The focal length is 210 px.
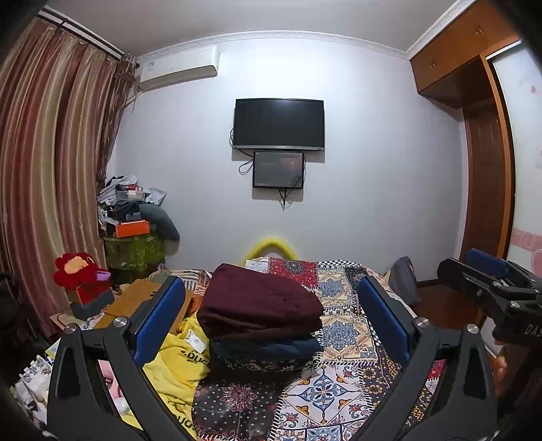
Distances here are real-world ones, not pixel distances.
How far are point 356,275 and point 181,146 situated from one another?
162.8 cm

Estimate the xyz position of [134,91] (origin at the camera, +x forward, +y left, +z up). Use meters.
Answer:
(1.457, 1.390, 1.292)

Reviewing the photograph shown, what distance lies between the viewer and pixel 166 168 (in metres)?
1.624

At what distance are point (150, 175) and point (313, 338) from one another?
73.00 inches

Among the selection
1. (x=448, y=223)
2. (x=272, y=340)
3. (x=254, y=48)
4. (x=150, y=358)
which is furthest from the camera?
(x=448, y=223)

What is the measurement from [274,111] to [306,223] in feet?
3.039

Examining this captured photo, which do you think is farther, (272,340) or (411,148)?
(411,148)

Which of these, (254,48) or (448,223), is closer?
(254,48)

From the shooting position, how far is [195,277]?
1109 mm

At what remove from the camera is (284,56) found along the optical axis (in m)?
1.420

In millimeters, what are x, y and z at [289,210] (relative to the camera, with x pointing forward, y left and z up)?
(1669, -132, 75)

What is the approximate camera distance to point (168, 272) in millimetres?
1112

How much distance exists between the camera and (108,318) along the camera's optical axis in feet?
1.842

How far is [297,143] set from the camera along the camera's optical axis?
4.935 feet

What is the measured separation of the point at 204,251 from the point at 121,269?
2.520ft

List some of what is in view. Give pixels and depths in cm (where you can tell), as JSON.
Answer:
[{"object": "cluttered green-covered stand", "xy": [135, 247], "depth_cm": 127.2}, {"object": "patchwork bedspread", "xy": [342, 383], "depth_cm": 34.5}, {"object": "folded maroon garment", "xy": [257, 301], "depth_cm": 39.5}, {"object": "crumpled yellow garment", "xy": [179, 359], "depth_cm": 40.3}, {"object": "TV", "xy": [278, 123], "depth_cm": 147.9}, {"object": "red plush toy", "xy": [79, 271]}]

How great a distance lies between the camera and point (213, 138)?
5.165 feet

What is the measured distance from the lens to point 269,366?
38.6 centimetres
